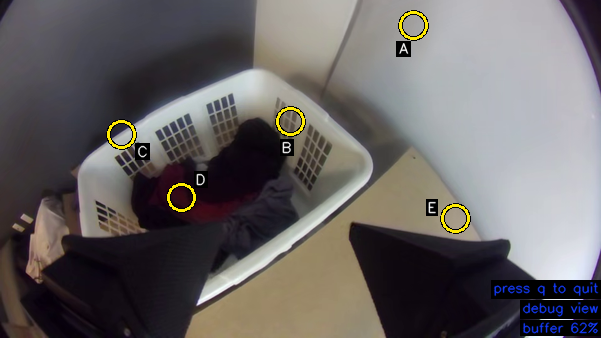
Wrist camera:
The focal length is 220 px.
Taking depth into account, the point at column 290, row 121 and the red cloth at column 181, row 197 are 326 millimetres apart.
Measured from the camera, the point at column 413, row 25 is 364 millimetres away.
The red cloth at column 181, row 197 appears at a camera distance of 468 millimetres.
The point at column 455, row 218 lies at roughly 381 millimetres from the camera.
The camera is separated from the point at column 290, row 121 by 535 millimetres.
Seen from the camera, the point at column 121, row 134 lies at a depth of 391 millimetres.
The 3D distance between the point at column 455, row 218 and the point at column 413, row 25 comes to 475 millimetres.
